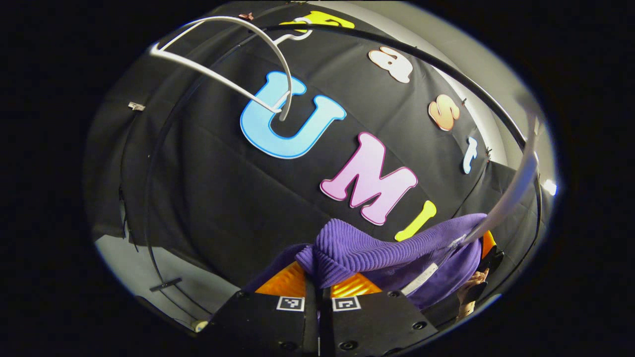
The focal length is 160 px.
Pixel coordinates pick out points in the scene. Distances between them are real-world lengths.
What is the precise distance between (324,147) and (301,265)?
1.552 feet

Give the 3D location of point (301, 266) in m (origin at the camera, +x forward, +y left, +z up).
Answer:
(0.106, 0.012, -0.073)

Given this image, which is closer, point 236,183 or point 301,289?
point 301,289

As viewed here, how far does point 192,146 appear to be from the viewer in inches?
18.52

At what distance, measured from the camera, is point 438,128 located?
1.804ft

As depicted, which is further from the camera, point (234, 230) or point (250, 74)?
point (234, 230)

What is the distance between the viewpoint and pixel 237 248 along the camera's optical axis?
0.604 meters

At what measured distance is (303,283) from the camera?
0.089 m

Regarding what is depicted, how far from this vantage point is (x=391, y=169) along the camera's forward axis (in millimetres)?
580

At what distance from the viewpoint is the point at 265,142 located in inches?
19.56

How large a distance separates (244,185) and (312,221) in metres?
0.293

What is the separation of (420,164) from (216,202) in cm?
87.6

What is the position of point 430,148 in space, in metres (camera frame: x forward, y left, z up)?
(0.572, -0.514, 0.178)

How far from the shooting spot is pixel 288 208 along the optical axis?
0.567m

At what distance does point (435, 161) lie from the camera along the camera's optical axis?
590mm

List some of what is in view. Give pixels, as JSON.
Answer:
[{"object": "black rail", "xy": [422, 54]}, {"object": "empty white hanger", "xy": [233, 59]}, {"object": "purple knit sweater", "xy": [367, 248]}]

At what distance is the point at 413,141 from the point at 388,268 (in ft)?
2.041

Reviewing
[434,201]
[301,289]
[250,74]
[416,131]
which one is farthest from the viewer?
[434,201]
